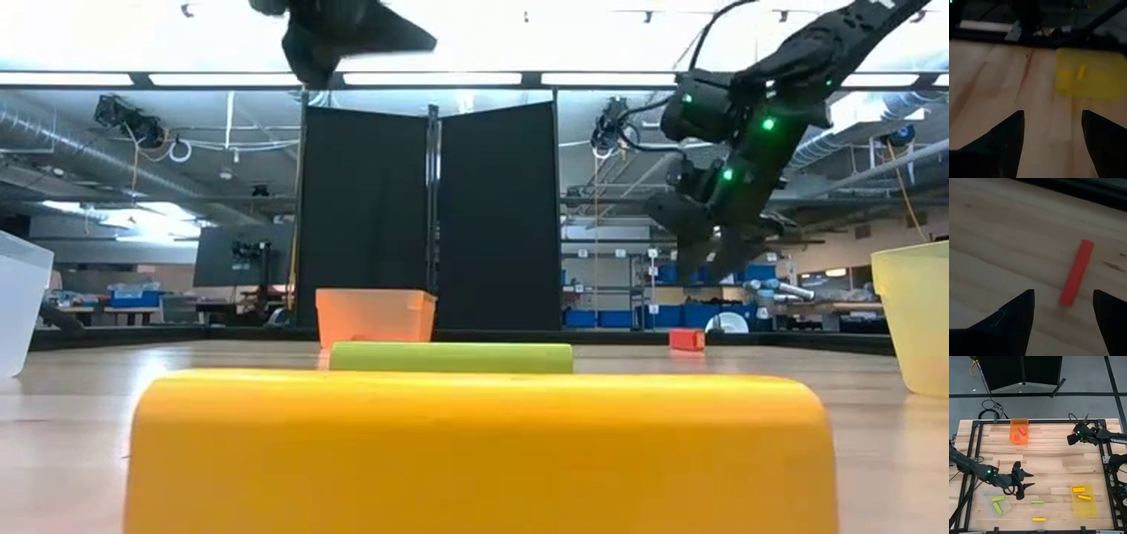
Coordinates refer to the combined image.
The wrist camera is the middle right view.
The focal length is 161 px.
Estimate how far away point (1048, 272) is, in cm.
19.7
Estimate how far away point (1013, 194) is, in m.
0.233
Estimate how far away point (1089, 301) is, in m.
0.186
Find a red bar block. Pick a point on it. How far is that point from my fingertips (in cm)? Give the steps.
Where the fingertips would meet: pixel (1065, 295), depth: about 10.9 cm
Red bar block: pixel (1076, 279), depth: about 17.0 cm
Ahead = object depth - fingertip depth = 17.0 - 10.9 = 6.1 cm
Right of the fingertips: about 1.8 cm
Down from the fingertips: about -0.6 cm
Total distance = sqrt(ahead^2 + right^2 + down^2) = sqrt(6.1^2 + 1.8^2 + (-0.6)^2) = 6.4 cm
